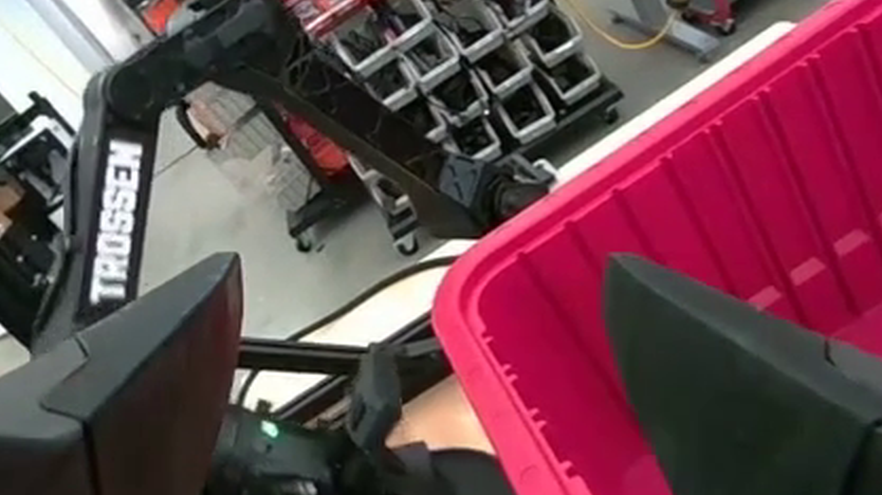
Aligning the TCP with the bin at pixel (823, 189) requires a shift to the right.
Ignoring sideways offset, the bin at pixel (823, 189) is ahead of the fingertips along the gripper's axis by 279 mm.
